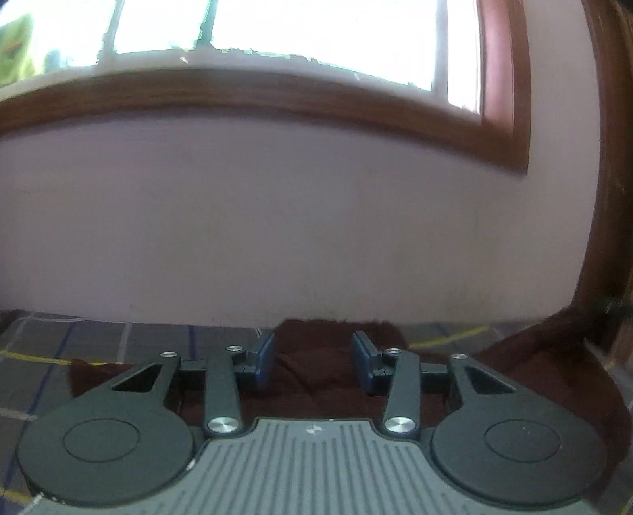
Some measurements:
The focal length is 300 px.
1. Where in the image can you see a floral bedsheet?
This photo doesn't show any floral bedsheet.
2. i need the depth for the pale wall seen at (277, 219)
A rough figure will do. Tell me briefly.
42 cm from the camera.
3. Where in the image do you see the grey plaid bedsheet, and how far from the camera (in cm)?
(95, 344), 33 cm
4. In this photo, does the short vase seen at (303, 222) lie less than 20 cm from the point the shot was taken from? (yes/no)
I can't find the short vase in this picture.
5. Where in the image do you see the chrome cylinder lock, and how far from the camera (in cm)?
I don't see a chrome cylinder lock.
